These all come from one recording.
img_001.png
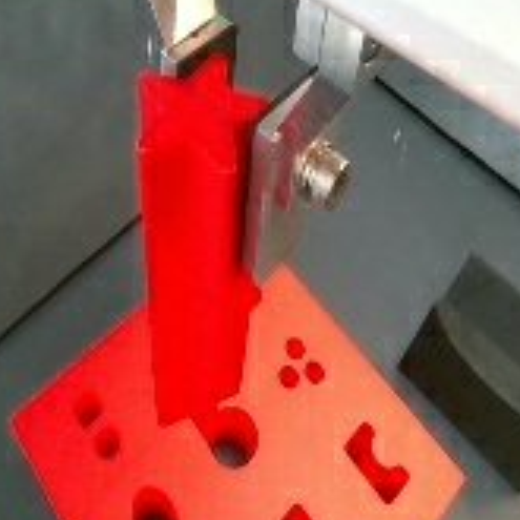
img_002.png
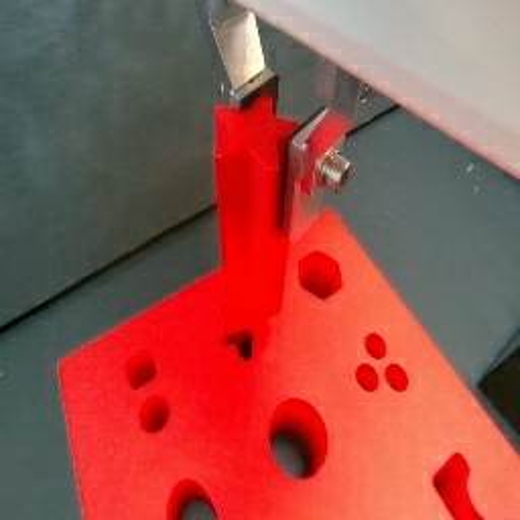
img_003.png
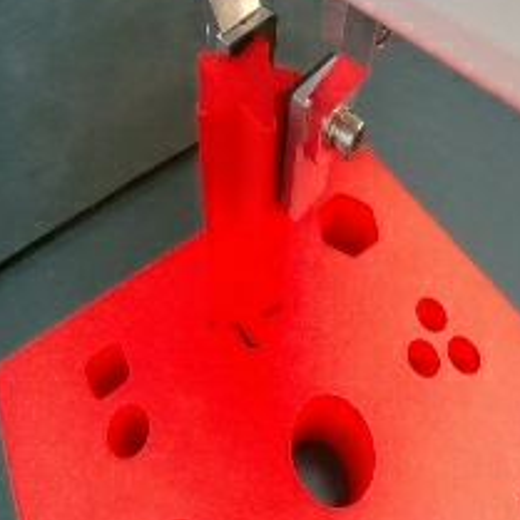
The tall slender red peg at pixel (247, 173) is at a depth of 121 mm.
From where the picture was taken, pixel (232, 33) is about 118 mm away.
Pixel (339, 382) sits 179 mm from the camera.
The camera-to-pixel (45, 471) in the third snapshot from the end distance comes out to 304 mm.
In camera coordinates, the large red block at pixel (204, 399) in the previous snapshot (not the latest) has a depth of 196 mm.
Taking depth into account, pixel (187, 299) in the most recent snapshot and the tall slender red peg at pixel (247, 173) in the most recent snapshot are 88 mm apart.
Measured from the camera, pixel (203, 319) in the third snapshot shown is 190 mm away.
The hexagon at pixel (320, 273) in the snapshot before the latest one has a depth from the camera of 264 mm.
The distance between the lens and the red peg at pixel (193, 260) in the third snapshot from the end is 136 mm.
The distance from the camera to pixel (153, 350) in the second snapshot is 209 mm.
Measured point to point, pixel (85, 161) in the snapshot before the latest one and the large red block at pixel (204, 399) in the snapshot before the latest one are 188 mm apart.
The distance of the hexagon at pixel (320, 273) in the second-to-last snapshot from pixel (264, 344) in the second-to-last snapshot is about 76 mm.
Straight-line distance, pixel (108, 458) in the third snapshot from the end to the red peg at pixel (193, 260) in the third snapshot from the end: 242 mm.
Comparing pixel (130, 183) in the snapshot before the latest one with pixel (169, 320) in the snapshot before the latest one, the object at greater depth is pixel (130, 183) in the snapshot before the latest one.
